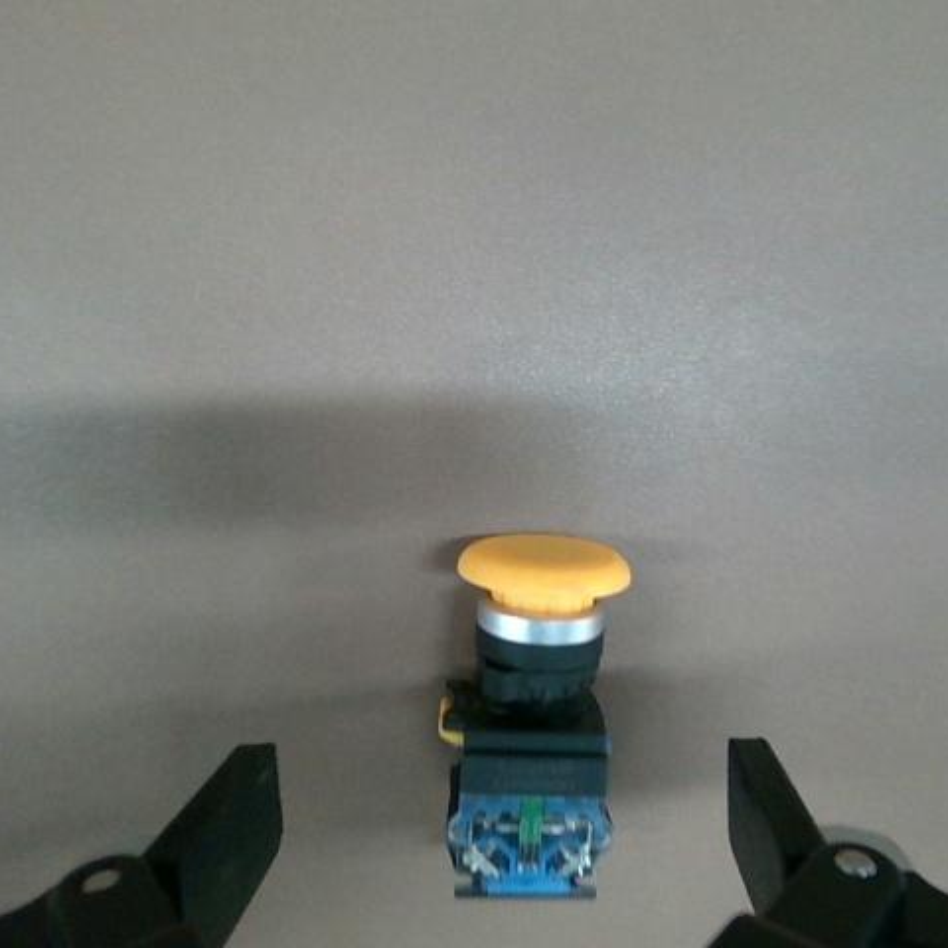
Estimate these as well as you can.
Question: Could you work out how far sideways the hand needs to shift to line up with the button at (534,741)? In inches, please. Answer in a sentence.
Answer: The side-to-side move that centers the gripper on the button at (534,741) is 0.3 in right.

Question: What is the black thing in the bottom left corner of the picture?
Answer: A gripper finger

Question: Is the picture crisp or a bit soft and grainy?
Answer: A bit soft and grainy

Question: wrist view, how much up or down to line the jaws with the button at (534,741)? In inches, please. Answer in a sentence.
Answer: For the arm to point straight at the button at (534,741), its up/down shift in the gripper's own frame is 0.2 in up.

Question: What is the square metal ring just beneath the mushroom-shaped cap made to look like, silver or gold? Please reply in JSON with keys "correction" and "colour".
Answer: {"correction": "The ring is round, not square", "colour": "silver"}

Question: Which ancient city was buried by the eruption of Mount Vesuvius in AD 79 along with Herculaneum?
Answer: Pompeii

